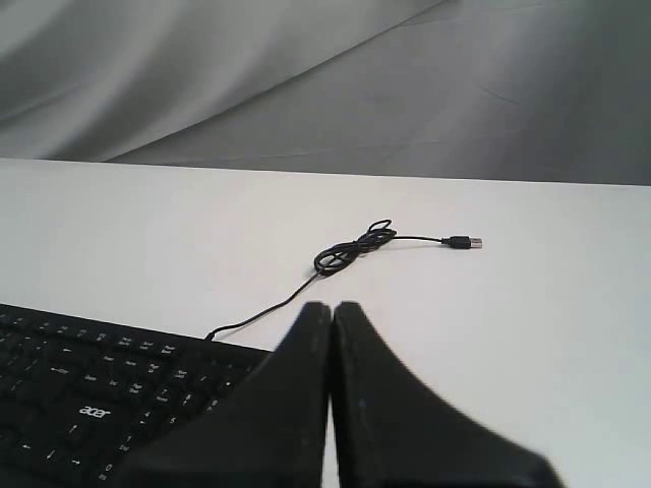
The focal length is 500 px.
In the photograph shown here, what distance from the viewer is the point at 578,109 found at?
90.4 centimetres

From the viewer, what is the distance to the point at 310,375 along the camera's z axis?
0.081 m

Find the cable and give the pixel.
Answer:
(350, 248)

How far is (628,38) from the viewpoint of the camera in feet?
2.743

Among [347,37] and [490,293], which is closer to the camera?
[490,293]

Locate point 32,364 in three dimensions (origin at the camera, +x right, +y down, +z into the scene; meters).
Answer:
(-0.216, 0.104, 0.373)

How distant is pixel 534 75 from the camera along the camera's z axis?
89.5 cm

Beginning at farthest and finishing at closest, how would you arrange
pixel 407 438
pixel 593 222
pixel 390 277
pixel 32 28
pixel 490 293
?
pixel 32 28
pixel 593 222
pixel 390 277
pixel 490 293
pixel 407 438

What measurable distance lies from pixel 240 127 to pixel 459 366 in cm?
81.3

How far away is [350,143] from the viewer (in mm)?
1033

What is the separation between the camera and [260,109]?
1035 mm

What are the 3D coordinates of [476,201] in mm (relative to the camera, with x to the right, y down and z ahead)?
(177, -26, 585)

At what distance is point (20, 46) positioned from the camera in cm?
106.2

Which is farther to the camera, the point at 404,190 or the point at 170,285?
the point at 404,190

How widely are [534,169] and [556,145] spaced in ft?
0.189

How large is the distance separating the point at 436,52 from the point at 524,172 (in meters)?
0.287

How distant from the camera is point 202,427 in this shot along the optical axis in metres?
0.064

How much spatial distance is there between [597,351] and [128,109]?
39.87 inches
